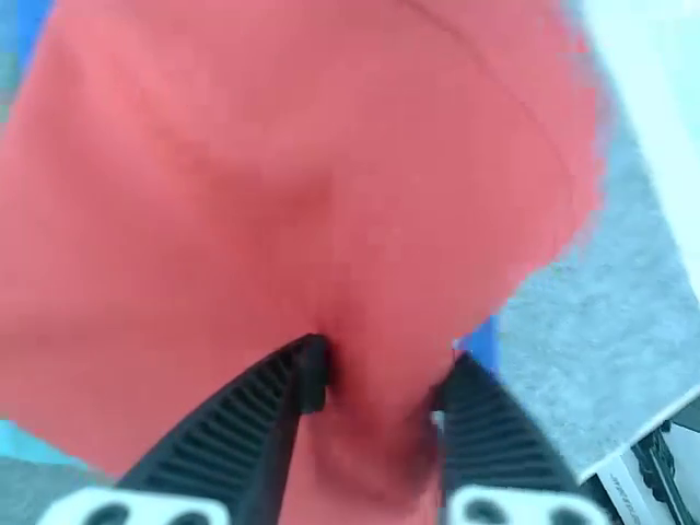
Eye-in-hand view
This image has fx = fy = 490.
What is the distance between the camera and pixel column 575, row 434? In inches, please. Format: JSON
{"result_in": 10.3}
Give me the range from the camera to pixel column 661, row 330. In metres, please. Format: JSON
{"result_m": 0.270}
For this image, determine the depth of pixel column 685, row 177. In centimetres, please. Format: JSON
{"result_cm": 26.3}
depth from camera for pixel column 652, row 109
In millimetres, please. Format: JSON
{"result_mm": 254}
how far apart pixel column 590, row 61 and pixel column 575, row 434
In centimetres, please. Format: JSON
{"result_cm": 19.0}
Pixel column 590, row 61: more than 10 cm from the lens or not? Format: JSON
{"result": true}
